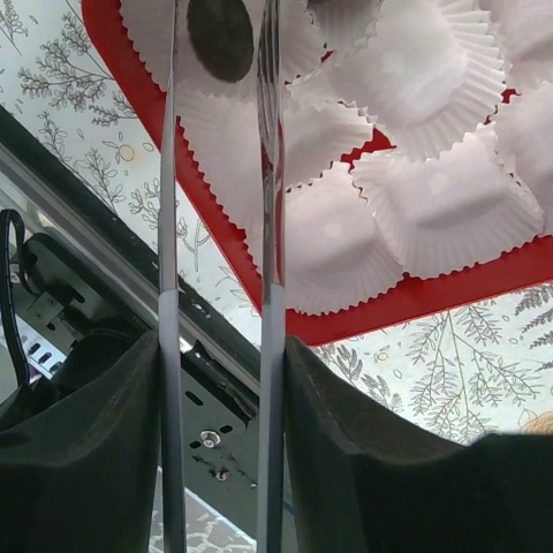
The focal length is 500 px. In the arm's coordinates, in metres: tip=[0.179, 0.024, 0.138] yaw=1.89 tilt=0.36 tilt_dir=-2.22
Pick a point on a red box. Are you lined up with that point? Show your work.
Red box: pixel (551, 258)
Where the gripper would land: (283, 180)
Offset right in the image ≈ 0.118 m
Offset up in the image ≈ -0.005 m
Image right, in the arm's axes = (cos(yaw), sin(yaw)) = (cos(1.89), sin(1.89)) = (-0.314, 0.949)
Image up, in the arm's axes = (-sin(yaw), cos(yaw)) = (-0.949, -0.314)
Move = offset right × image right + offset up × image up = 0.118 × (-0.314, 0.949) + (-0.005) × (-0.949, -0.314) = (-0.032, 0.114) m
Goal = tip + move = (0.179, 0.024) + (-0.032, 0.114) = (0.147, 0.138) m
Distance to move = √((-0.032)² + 0.114²) = 0.118 m
Lined up (within 0.02 m)? 0.118 ≥ 0.02, so no
